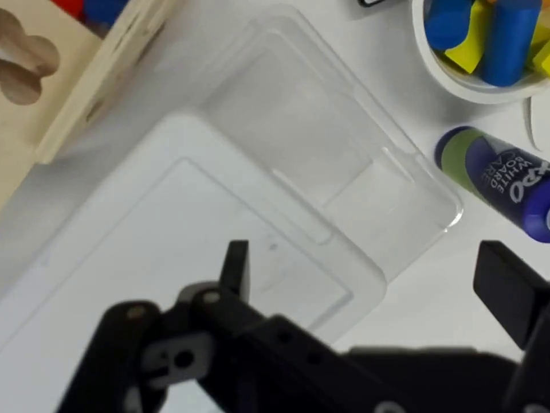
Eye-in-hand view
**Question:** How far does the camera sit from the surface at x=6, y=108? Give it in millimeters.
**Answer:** Somewhere near 217 millimeters.

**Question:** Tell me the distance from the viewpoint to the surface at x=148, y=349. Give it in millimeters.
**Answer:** The camera is 102 millimeters from the surface at x=148, y=349.

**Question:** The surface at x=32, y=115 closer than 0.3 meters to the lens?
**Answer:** yes

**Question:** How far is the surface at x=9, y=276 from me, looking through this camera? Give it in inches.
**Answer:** Close to 16 inches.

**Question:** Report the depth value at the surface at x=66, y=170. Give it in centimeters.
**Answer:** About 37 centimeters.

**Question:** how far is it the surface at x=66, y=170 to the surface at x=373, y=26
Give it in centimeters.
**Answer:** About 29 centimeters.

